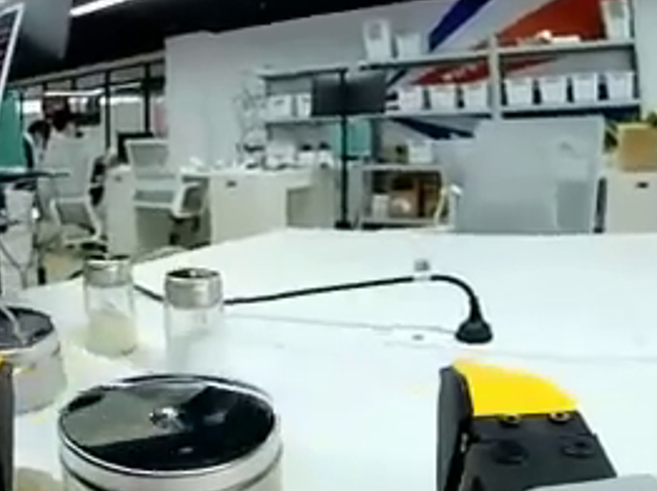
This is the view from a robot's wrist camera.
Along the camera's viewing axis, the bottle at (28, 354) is 0.16 m out.
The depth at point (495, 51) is 4.63 m.
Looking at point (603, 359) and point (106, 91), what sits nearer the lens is point (603, 359).
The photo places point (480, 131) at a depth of 1.58 m.
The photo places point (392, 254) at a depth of 0.93 m.
